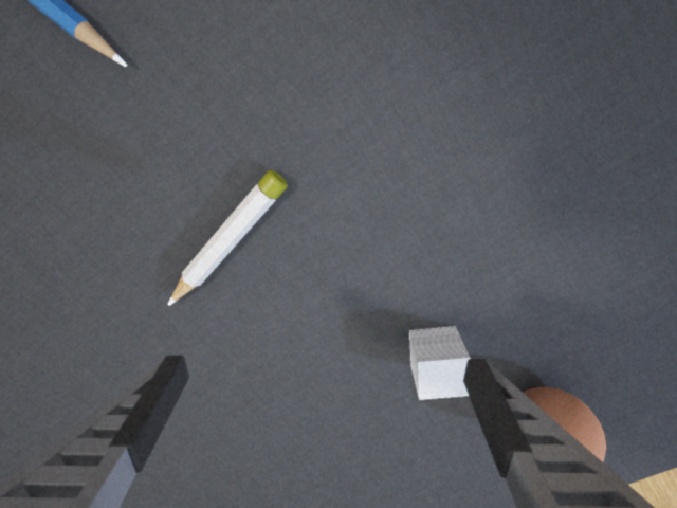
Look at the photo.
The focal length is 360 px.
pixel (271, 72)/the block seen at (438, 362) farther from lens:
the block seen at (438, 362)
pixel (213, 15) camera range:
130 mm
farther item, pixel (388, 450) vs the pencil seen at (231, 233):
pixel (388, 450)
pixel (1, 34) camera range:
134 mm
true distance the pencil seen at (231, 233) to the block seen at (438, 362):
112 mm
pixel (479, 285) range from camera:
177 mm
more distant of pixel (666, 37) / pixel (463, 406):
pixel (463, 406)
